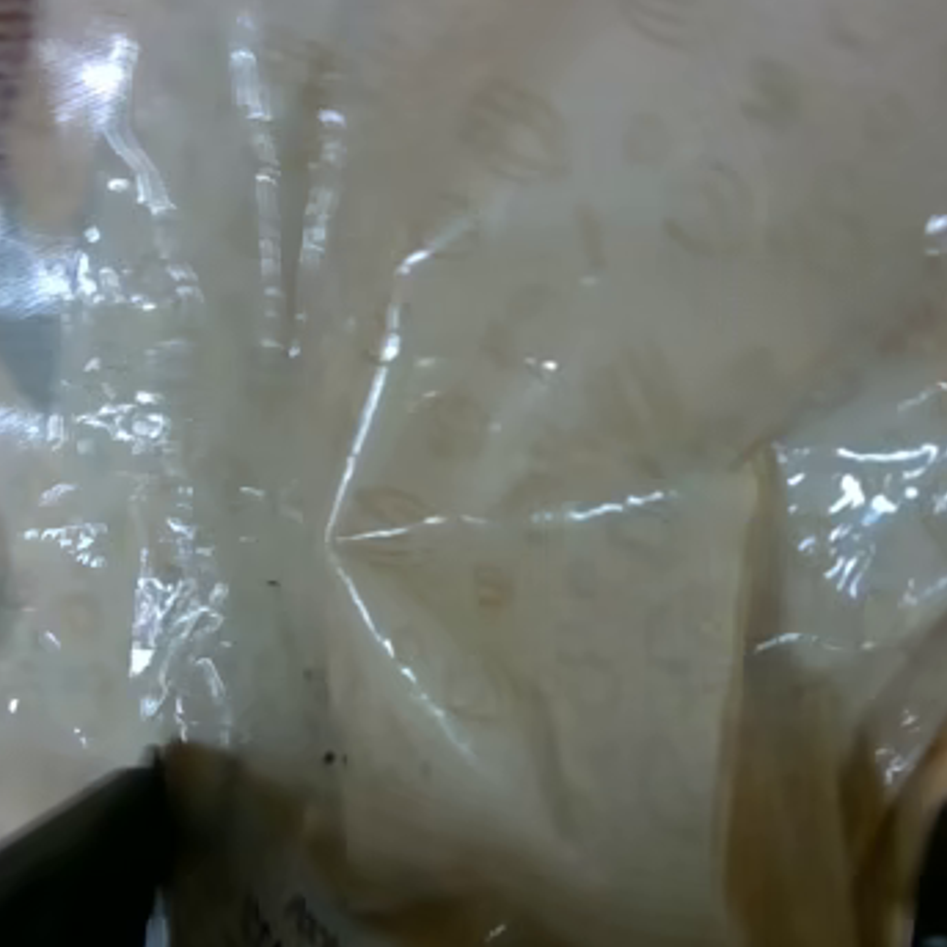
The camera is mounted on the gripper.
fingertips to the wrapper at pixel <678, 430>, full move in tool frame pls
18 millimetres right, 37 millimetres up, 17 millimetres forward.
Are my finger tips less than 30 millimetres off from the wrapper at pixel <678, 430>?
No.
